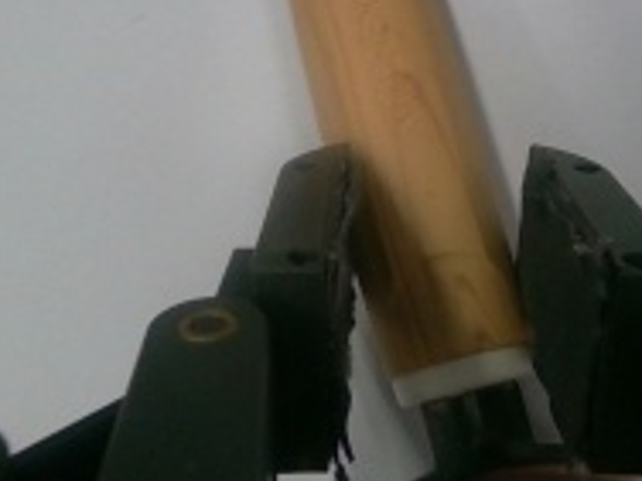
### What is the distance between the camera and point column 175, row 52 (mm)? Roughly is fine.
~138 millimetres

### Estimate how far from the lens point column 56, row 315 is. Report lengths in mm. Roughly is fine.
~134 millimetres

### More than 180 millimetres between the camera and point column 431, row 240? (yes/no)
no

### ok so point column 199, row 247 and point column 380, row 271, which one is further away from the camera in this shot
point column 199, row 247

### Along the viewing direction, how far away is point column 582, row 349 (mm)? Roughly is fine.
~77 millimetres

### depth from camera for point column 305, row 216
Report lengths in mm. Roughly is fine.
~84 millimetres

